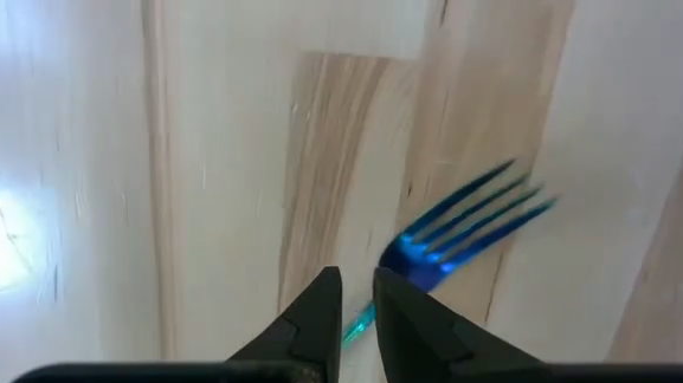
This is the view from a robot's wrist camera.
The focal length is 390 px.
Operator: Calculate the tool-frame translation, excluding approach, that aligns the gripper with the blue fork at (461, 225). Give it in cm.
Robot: 4.1 centimetres right / 0.4 centimetres up
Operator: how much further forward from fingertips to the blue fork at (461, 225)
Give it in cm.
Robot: 3.5 centimetres
